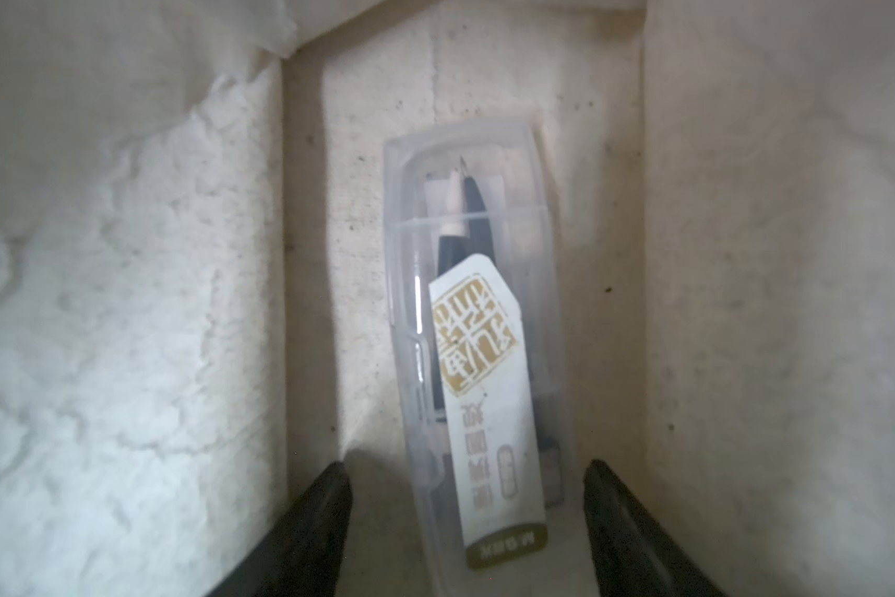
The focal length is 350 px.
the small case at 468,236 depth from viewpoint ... 100 mm
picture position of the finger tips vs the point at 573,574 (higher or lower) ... higher
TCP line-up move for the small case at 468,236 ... left 1 mm / up 56 mm
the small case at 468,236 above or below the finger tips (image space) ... above
